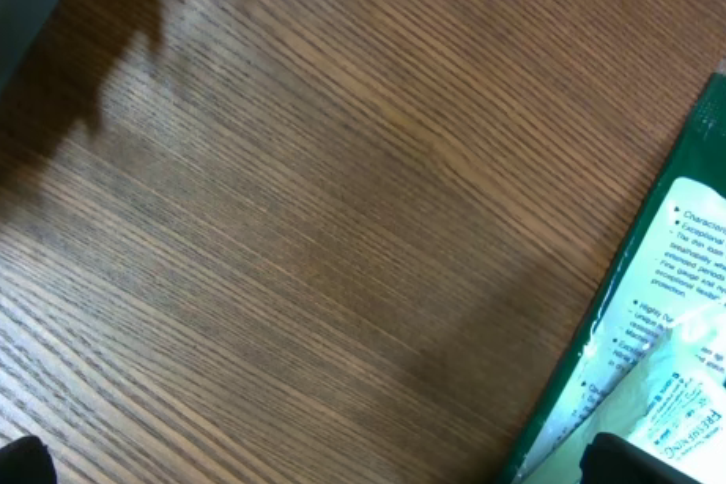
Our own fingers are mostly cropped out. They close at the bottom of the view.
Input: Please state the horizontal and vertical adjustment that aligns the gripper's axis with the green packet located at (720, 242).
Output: Right 14cm and up 1cm
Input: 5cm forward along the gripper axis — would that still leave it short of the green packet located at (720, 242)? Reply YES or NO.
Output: YES
